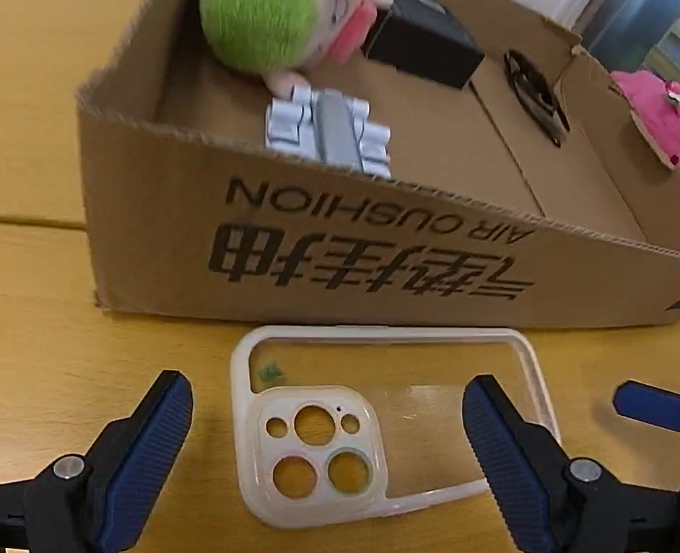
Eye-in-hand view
**Question:** What distance separates the point at column 258, row 422 from the brown cardboard box at column 467, row 262, in mm?
**Answer:** 90

**Question:** Tell me how far into the scene the brown cardboard box at column 467, row 262 sits, measured from the camera. [mm]
**Answer:** 150

**Question:** Where along the depth axis is the black box at column 425, row 42, counting from the camera, in mm?
**Answer:** 317

**Question:** 300 millimetres — is the grey folding stand at column 327, row 128 closer than that to the camera? Write 1 for yes and 0 for no.
**Answer:** 1

**Question:** Depth-wise, which is further back, the point at column 325, row 87 or the point at column 258, row 422?
**Answer:** point at column 325, row 87

